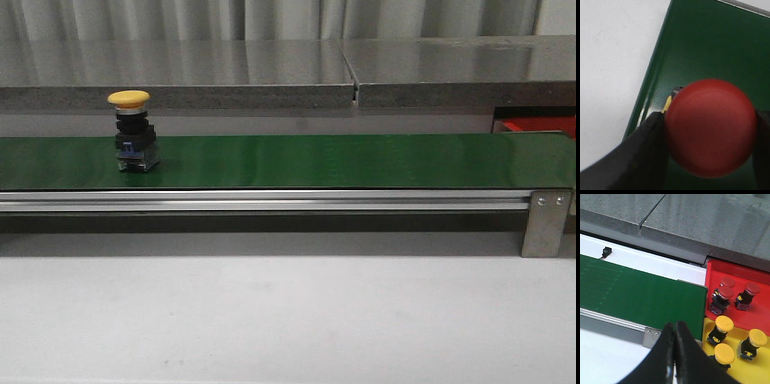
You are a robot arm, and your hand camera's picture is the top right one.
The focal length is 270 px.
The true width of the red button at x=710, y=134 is 3.8cm.
